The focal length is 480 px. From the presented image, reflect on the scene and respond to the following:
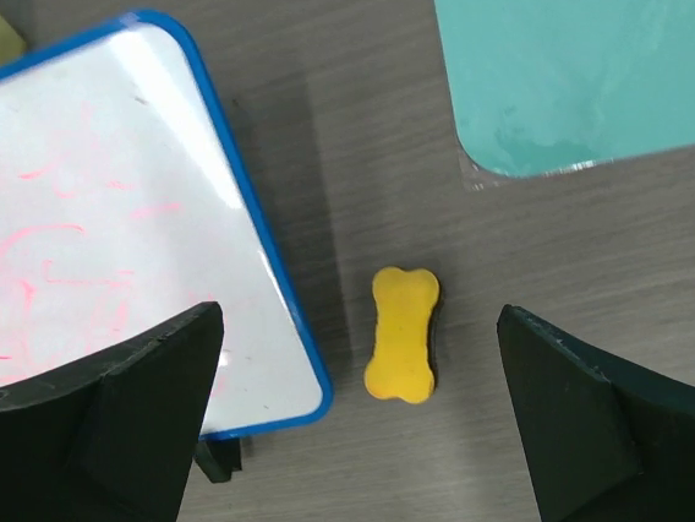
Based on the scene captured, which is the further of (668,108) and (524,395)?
(668,108)

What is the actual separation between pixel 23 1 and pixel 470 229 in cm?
41.2

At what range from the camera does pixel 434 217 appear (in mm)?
283

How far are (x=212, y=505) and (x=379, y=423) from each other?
0.407ft

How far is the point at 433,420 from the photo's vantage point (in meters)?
0.272

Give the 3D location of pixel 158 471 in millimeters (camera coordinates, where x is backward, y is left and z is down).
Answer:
(-108, 42, 47)

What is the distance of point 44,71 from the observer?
21.2 cm

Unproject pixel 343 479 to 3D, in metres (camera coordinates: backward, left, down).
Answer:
(-0.284, 0.002, 0.129)

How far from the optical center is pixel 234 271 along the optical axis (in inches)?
9.22

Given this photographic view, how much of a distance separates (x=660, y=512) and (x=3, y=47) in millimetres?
469

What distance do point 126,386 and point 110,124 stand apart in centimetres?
16.4

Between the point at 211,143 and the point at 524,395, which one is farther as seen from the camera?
the point at 211,143

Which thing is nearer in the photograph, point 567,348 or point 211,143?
point 567,348

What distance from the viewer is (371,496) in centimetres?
27.8

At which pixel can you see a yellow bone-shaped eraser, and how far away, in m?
[403, 335], 0.262 m

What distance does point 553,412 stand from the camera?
102mm

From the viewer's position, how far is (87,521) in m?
0.081

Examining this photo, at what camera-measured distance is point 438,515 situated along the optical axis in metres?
0.266
